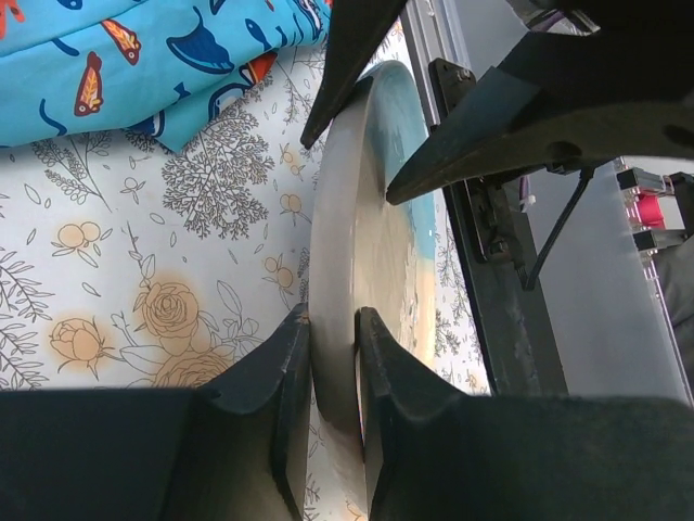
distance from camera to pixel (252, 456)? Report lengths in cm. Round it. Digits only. 5
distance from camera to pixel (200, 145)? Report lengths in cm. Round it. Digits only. 23
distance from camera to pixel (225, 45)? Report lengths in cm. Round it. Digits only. 20
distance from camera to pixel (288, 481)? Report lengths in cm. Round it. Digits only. 7
